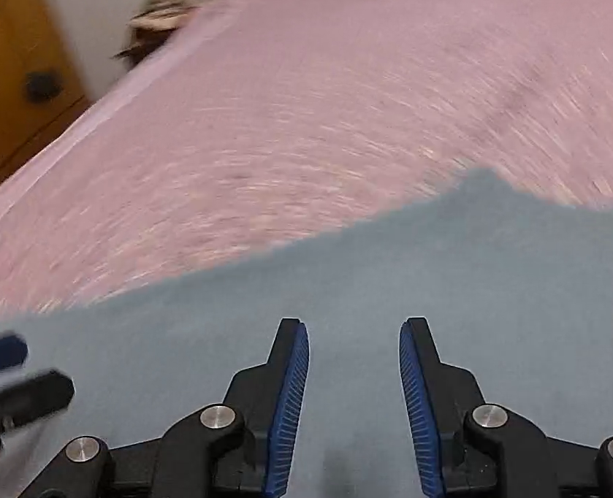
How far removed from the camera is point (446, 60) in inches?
17.02

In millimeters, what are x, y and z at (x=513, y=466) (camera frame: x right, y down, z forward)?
(32, 36, 62)

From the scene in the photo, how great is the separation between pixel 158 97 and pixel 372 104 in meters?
0.488

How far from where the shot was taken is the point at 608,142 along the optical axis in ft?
0.789

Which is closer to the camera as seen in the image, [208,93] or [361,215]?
[361,215]

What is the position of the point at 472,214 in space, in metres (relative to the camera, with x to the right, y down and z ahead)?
(0.088, -0.018, 0.230)

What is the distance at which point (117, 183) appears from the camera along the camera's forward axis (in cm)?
47.3

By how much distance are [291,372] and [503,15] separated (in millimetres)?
593

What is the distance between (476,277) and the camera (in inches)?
7.87

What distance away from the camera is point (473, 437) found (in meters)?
0.072

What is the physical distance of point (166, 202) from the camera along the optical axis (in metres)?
0.385

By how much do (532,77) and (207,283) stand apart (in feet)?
1.038

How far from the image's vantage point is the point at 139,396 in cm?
22.0

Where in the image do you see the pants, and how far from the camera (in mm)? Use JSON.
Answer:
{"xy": [610, 310], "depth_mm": 156}

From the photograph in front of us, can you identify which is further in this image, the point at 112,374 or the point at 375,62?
the point at 375,62

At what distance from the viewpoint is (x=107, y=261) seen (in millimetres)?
344

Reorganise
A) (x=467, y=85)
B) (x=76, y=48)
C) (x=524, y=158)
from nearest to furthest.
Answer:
(x=524, y=158) < (x=467, y=85) < (x=76, y=48)

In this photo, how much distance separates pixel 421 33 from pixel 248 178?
1.144 feet
